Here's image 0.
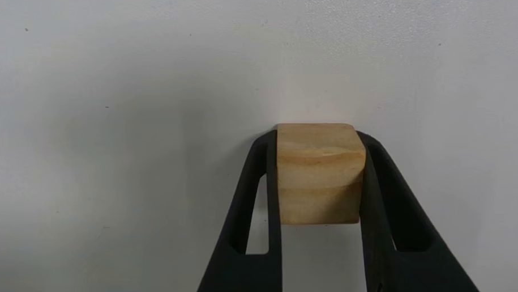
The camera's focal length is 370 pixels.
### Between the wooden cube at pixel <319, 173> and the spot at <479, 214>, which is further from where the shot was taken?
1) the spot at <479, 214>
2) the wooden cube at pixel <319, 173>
1

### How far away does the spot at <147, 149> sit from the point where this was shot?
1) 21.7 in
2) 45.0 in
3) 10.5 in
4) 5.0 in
4

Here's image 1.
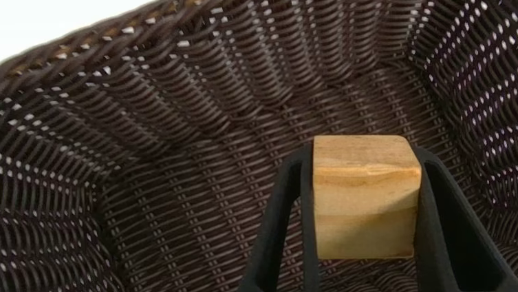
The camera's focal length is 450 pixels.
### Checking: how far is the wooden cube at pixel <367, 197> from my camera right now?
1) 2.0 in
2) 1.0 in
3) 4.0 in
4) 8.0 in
3

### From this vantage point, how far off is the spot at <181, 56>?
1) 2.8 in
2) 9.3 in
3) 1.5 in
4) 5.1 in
2

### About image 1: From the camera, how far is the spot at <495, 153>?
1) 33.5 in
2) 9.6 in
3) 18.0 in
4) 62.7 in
2

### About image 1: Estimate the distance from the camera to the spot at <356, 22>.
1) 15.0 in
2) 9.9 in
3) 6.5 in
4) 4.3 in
2

